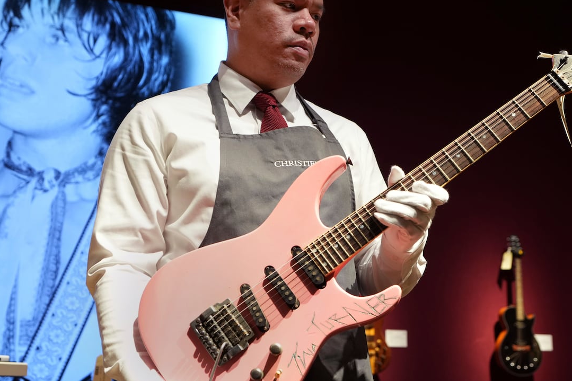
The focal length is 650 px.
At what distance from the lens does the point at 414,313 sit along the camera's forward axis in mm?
3433

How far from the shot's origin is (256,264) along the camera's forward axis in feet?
4.04

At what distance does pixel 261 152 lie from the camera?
1404 millimetres

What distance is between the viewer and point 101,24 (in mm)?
3025

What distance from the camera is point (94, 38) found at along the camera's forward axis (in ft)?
9.79

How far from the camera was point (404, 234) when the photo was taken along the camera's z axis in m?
1.27

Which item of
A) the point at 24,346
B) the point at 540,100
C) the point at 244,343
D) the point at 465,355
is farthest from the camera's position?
the point at 465,355

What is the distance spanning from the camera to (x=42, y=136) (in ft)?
9.29

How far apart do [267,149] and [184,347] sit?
476 millimetres

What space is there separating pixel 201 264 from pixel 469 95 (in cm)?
292

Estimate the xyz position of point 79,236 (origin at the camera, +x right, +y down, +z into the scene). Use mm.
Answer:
(-888, 197, 2789)

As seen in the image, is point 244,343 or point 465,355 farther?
point 465,355

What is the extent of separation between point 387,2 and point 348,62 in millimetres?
454

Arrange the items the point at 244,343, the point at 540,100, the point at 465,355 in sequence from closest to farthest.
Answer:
1. the point at 244,343
2. the point at 540,100
3. the point at 465,355

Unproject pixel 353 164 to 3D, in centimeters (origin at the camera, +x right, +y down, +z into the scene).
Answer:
(16, -6, 158)

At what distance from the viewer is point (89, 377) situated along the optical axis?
2.71 meters

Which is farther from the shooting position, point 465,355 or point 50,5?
point 465,355

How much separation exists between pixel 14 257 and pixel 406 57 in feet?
7.55

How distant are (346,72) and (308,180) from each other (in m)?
2.36

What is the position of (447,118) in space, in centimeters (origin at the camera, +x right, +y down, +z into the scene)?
(91, -40, 370)

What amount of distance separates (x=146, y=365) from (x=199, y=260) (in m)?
0.21

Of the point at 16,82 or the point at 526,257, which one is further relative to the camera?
the point at 526,257

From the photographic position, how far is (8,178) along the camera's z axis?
2759 mm
